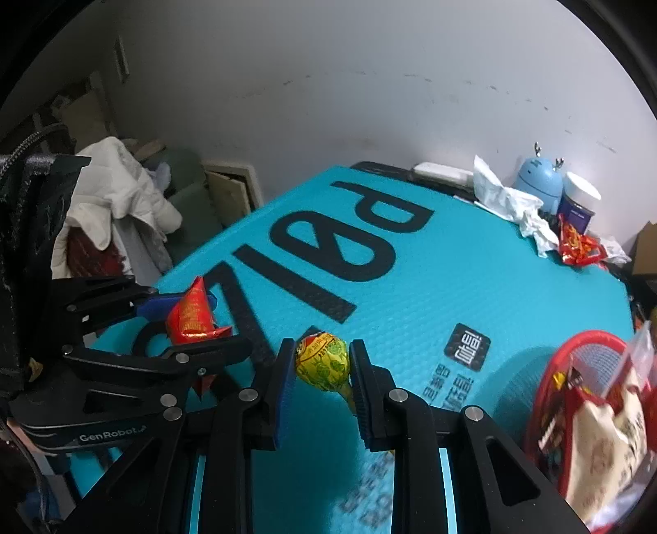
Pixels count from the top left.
With the lollipop seen at x=322, y=361 as zero, what's the depth of the teal mat seen at x=411, y=295? I need it in metres.
Answer:
0.131
With point x=376, y=392 as zero, what's the depth of point x=185, y=317? I need it in metres.
Answer:
0.051
With point x=138, y=385 as zero, what's the depth of point x=185, y=351? I need it in metres.
Answer:
0.026
With point x=227, y=424 as zero, what's the depth of point x=524, y=305? I need it in metres.
Answer:
0.142
